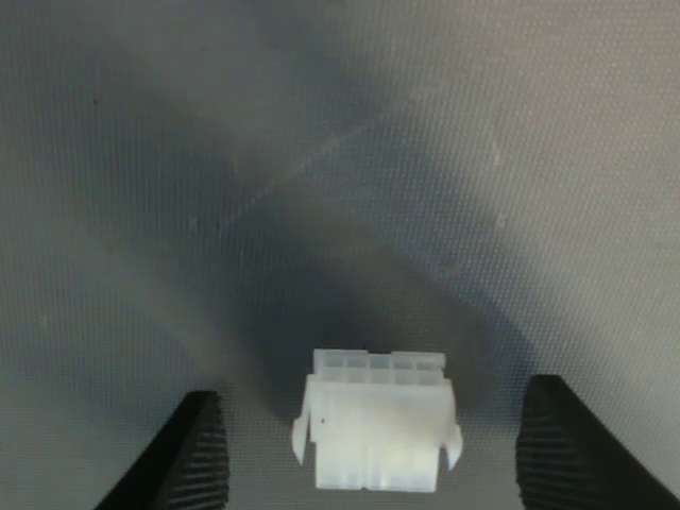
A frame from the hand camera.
Relative to the camera, point (137,150) sits at a depth of 4 inches.
Along the optical axis, point (26,438) is offset behind point (607,36) by 1 inch.
Point (203,407) appears at a camera distance of 4 inches.
Point (26,438) lies at a distance from point (559,86) of about 4 inches.
The camera sees point (559,86) at a depth of 4 inches.
